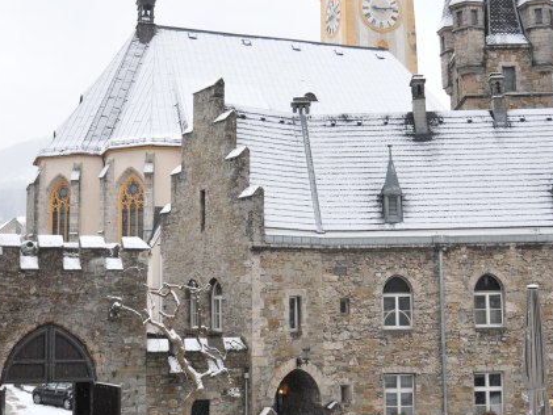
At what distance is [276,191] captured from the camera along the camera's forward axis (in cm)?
2483

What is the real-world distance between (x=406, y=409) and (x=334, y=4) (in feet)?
126

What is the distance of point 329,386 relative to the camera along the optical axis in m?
23.6

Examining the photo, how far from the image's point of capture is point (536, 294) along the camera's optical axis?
2070 centimetres

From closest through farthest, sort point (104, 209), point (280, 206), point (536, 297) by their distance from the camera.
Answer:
point (536, 297) < point (280, 206) < point (104, 209)

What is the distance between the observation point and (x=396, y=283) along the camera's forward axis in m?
24.6

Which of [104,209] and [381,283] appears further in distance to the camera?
[104,209]

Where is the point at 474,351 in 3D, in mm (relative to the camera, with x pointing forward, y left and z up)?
(24258, -5461, -3963)

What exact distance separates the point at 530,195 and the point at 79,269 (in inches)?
527

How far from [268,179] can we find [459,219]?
5.59 meters

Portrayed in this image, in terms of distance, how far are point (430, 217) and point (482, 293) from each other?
259 cm

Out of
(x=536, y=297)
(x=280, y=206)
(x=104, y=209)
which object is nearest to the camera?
(x=536, y=297)

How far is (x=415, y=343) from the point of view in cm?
2411

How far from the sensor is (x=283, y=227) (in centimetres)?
2391

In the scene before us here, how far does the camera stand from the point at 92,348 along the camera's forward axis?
21158mm

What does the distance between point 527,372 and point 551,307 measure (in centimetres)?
441

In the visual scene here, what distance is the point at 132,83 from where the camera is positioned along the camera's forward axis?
39691 mm

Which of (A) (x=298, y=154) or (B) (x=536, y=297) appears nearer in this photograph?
(B) (x=536, y=297)

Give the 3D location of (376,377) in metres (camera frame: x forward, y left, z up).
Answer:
(23.84, -2.71, -4.62)

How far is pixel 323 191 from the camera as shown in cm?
2564

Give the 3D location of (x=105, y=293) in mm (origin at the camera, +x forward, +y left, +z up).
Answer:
(21350, 4217, -2124)

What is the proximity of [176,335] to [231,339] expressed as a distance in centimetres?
192
